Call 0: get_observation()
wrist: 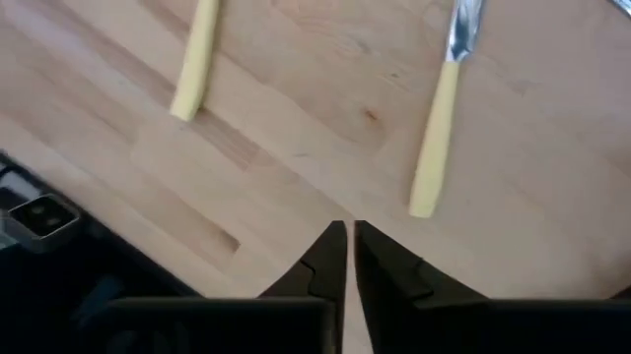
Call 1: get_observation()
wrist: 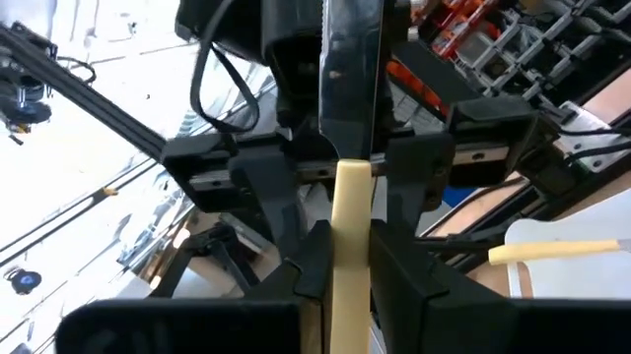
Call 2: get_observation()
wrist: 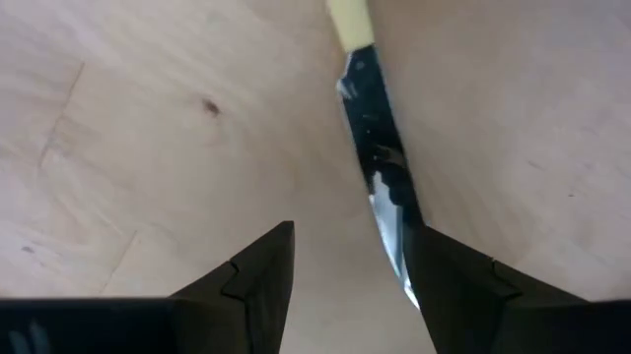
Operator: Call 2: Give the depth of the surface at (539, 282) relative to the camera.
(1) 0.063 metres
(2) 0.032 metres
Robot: (1) 0.063 metres
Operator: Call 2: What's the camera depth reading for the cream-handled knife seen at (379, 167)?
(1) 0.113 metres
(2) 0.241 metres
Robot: (1) 0.113 metres
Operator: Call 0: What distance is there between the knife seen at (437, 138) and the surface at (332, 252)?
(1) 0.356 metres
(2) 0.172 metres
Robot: (2) 0.172 metres
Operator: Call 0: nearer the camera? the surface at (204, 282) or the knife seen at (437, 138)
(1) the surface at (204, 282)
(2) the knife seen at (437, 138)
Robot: (2) the knife seen at (437, 138)
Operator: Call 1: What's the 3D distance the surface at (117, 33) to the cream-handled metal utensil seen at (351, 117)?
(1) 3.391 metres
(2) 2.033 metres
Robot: (1) 3.391 metres
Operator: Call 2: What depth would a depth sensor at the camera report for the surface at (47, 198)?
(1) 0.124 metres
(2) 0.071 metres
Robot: (1) 0.124 metres
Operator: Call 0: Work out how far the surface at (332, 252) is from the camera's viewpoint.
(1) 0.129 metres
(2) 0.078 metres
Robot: (2) 0.078 metres
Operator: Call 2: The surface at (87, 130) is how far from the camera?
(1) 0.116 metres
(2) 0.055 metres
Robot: (1) 0.116 metres
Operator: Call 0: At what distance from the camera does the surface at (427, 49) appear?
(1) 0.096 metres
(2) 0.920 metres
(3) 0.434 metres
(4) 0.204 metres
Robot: (4) 0.204 metres
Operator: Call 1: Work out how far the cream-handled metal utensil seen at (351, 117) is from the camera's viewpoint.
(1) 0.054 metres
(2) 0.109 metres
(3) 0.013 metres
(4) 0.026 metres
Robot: (2) 0.109 metres
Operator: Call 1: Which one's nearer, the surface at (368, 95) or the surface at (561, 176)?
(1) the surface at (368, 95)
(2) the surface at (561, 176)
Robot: (1) the surface at (368, 95)
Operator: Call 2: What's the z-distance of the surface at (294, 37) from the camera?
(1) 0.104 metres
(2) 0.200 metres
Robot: (1) 0.104 metres
